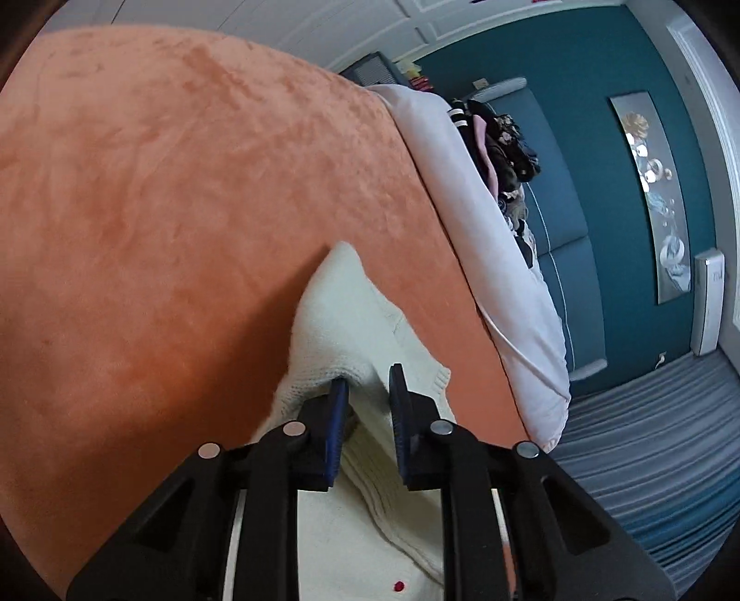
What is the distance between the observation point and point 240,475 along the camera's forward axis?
6.0 cm

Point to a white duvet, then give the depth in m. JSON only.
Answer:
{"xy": [463, 208], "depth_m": 0.609}

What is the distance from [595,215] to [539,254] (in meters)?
0.47

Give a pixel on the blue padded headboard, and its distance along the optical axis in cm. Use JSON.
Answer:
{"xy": [564, 185], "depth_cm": 119.1}

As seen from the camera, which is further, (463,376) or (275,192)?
(463,376)

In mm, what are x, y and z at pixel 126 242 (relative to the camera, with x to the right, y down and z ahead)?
(-120, -29, 101)

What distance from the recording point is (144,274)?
108mm

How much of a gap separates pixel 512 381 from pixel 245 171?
95.8cm

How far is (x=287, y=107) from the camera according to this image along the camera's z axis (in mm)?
244

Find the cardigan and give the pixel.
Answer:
(333,315)

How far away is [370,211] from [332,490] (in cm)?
29.9

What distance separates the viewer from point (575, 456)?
1341 mm

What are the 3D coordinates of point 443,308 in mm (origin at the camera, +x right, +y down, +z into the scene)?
(128, 13, 471)

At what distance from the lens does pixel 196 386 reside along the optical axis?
118 mm

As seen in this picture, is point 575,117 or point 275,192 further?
point 575,117

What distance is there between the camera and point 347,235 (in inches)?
10.90

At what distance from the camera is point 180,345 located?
11.8 cm

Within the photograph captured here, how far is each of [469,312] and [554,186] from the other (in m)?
1.17

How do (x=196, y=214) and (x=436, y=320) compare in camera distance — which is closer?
(x=196, y=214)

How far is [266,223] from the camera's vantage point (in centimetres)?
18.8
